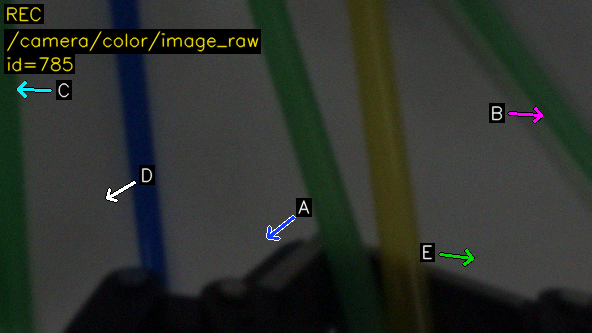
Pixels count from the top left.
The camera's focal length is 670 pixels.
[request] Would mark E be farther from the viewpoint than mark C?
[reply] Yes
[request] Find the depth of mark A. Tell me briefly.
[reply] 0.219 m from the camera.
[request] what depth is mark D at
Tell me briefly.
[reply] Approximately 0.208 m.
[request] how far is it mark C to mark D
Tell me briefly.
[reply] Best guess: 0.044 m.
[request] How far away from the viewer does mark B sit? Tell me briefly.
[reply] Roughly 0.218 m from the viewpoint.
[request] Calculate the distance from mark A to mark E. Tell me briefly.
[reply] ~0.068 m
